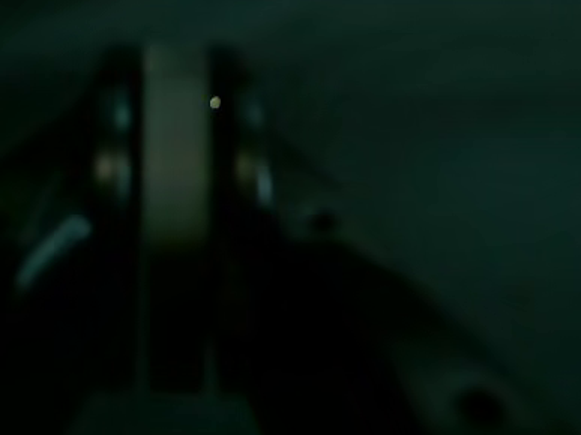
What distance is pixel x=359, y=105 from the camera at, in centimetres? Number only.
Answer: 18.1
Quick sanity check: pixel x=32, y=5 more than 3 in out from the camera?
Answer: yes
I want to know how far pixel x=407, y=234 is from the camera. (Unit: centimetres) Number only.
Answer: 18.7
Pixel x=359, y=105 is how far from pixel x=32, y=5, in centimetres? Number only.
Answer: 7.4
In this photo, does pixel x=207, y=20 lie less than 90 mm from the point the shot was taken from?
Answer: no
